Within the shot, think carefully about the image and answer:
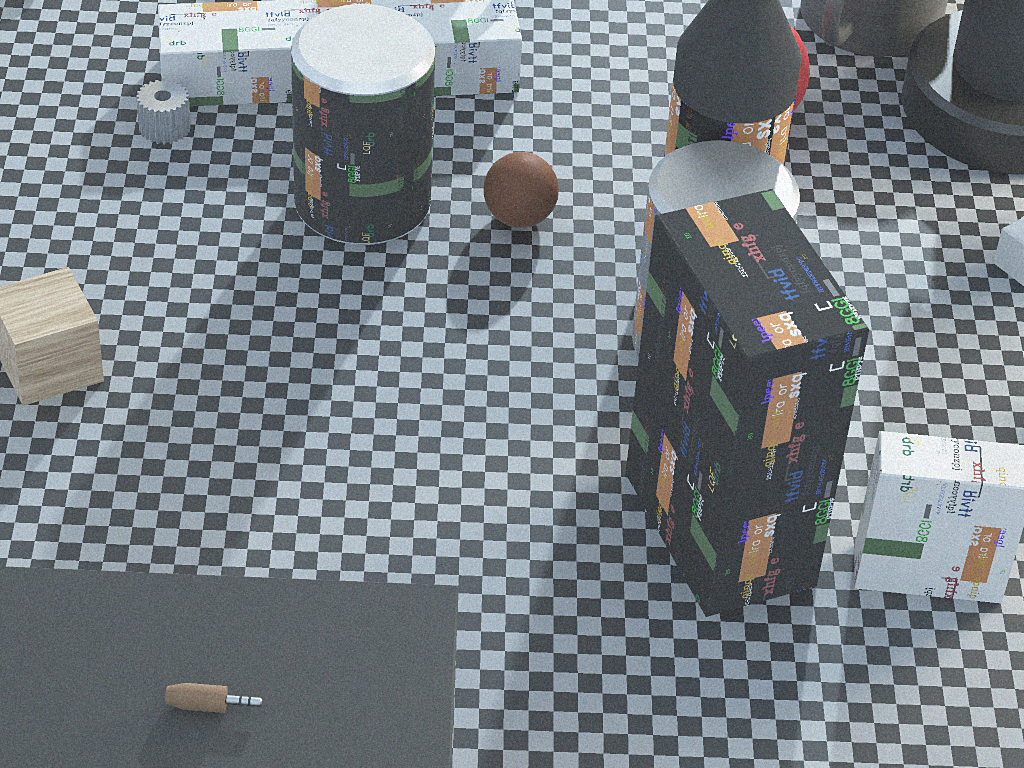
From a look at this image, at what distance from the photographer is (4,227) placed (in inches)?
52.43

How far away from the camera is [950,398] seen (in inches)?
50.13

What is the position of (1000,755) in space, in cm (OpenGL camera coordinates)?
(21.8, -16.6, -111.5)

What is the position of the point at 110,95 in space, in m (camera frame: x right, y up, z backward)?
(-0.228, 0.164, -1.414)

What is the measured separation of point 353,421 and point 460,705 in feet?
0.60

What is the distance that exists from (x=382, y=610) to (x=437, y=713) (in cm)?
5.6

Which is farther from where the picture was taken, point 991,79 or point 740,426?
point 991,79

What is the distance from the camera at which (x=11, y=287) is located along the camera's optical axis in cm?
123.8

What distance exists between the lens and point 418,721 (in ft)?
3.16

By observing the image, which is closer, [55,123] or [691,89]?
[691,89]

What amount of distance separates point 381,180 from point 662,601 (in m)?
0.28

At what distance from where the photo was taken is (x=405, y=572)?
1.18 metres

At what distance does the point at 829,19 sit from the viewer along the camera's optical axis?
55.87 inches

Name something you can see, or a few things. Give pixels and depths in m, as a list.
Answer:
- gear (163,111): 1.370 m
- can (362,123): 1.270 m

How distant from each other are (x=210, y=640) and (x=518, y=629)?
0.21 metres

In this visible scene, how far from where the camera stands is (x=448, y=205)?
136.1 cm

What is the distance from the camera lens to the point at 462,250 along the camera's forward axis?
1335 millimetres

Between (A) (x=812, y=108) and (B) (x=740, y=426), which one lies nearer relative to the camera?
(B) (x=740, y=426)
